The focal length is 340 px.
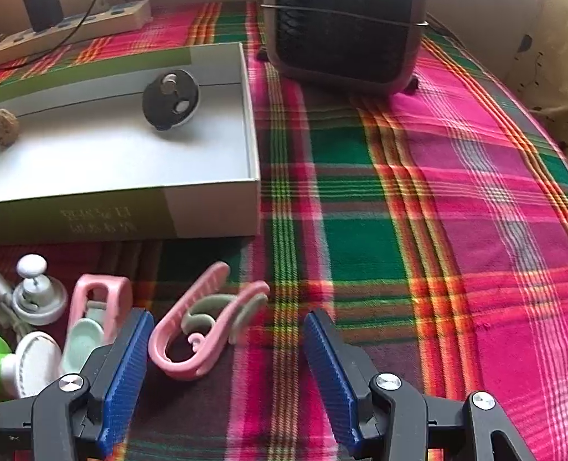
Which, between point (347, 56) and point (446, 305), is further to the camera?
point (347, 56)

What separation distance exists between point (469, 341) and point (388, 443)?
94 millimetres

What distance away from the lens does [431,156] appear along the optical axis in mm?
207

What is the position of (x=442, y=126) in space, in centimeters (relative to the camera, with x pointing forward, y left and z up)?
(22.6, -12.0, 7.5)

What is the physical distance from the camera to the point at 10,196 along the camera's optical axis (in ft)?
0.534

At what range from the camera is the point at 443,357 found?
12.6 centimetres

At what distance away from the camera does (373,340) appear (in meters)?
0.130

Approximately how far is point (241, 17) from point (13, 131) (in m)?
0.313

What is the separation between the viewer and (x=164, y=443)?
0.099 metres

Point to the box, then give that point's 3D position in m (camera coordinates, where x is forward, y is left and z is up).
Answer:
(101, 219), at (0.134, 0.080, 0.005)

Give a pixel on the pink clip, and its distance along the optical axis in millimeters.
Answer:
(206, 324), 119 millimeters

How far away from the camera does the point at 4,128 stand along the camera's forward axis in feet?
0.587

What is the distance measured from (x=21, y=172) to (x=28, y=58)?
30.0 cm

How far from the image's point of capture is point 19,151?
18.9 centimetres

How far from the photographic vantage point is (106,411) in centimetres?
6.3

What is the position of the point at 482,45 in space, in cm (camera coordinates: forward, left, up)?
(47.7, -37.9, 32.8)

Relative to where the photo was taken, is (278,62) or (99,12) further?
(99,12)

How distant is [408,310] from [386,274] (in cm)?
2.0
